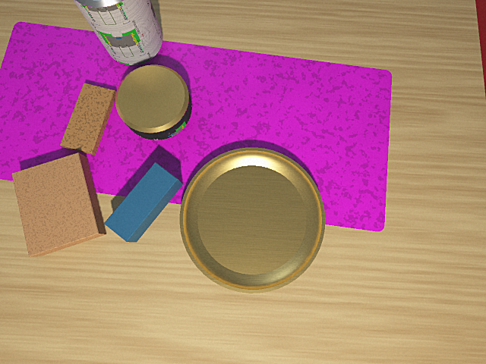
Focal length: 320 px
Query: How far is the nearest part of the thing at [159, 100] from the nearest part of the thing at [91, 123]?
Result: 1.3 cm
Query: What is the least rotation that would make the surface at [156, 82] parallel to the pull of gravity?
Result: 90°
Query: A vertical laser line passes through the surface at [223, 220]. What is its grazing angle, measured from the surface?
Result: 90°
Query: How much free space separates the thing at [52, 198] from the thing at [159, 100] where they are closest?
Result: 6.2 cm
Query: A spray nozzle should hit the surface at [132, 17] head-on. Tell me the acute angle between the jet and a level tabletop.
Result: 0°
